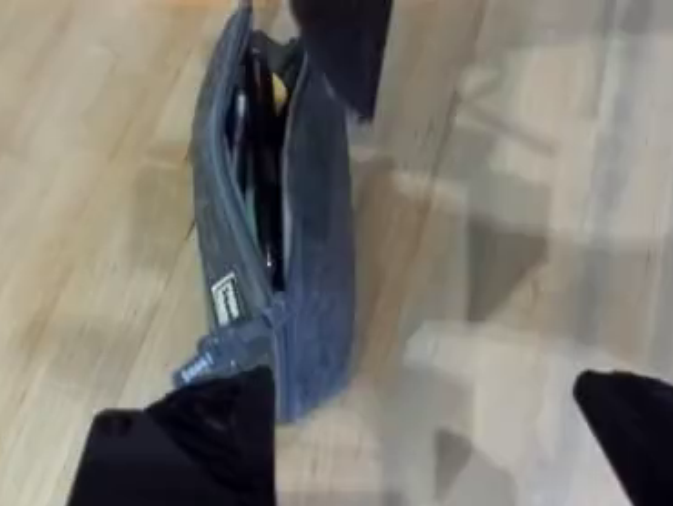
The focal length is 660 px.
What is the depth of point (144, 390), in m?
0.372
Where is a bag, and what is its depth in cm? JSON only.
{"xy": [271, 184], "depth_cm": 33.3}
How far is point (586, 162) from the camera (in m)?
0.429
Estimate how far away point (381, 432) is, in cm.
36.9
